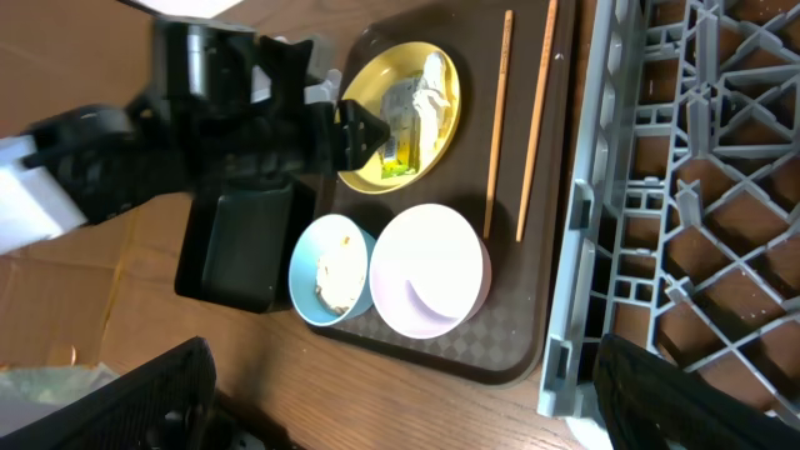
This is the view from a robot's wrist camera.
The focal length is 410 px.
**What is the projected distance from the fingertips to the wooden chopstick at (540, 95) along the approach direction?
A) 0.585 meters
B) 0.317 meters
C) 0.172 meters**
B

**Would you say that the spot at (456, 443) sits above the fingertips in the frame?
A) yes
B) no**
B

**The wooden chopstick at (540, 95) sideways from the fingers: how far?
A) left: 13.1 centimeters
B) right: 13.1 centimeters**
B

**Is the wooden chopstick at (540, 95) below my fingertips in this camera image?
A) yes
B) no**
B

